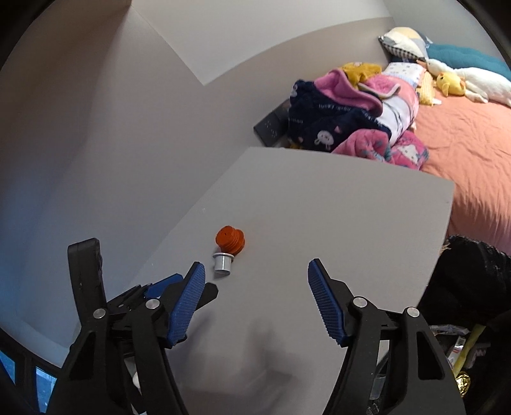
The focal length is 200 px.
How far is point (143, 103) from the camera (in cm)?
34.2
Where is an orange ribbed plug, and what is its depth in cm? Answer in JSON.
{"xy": [230, 240], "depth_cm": 28.6}
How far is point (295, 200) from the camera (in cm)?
30.6
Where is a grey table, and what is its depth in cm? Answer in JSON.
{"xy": [335, 223], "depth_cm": 23.8}
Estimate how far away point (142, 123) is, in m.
0.359
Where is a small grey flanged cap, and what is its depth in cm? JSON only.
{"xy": [223, 263], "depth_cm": 27.6}
